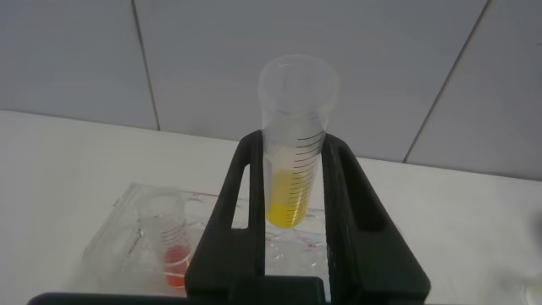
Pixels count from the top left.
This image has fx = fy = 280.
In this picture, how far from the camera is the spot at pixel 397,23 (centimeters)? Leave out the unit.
31.3

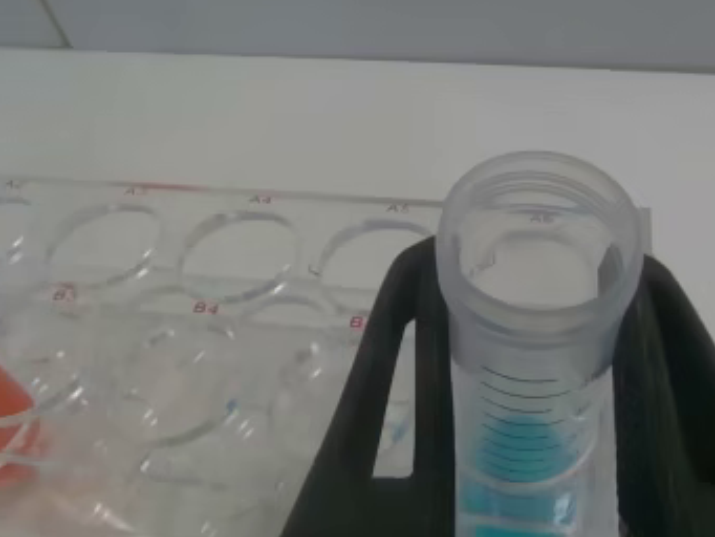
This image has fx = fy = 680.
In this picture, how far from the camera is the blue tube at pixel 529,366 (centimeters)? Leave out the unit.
10.7

